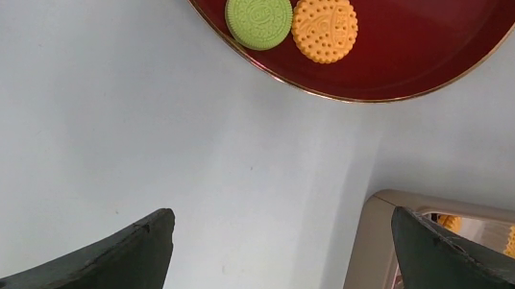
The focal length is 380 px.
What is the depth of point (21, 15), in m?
0.220
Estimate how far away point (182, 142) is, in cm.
25.6
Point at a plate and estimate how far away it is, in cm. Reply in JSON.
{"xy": [438, 3], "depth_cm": 28.5}
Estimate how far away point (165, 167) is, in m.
0.256
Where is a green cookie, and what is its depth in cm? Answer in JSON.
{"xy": [258, 8], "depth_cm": 24.5}
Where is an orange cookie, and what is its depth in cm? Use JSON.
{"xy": [325, 24], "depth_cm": 25.5}
